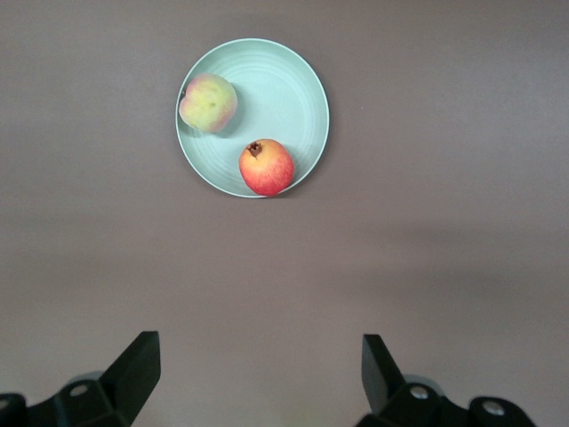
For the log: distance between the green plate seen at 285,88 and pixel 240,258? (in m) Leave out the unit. 0.279
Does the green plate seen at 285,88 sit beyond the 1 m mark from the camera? nope
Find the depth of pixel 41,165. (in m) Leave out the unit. 0.559
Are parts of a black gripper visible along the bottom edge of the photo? Yes, they are.
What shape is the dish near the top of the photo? The dish is round.
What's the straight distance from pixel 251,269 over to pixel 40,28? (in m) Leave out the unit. 0.491
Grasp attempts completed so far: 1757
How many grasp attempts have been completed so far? So far, 1757 grasp attempts have been completed.
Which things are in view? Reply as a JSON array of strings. ["plate", "peach", "pomegranate", "gripper fingers", "tabletop"]
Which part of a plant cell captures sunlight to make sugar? The chloroplast captures sunlight to make sugar.
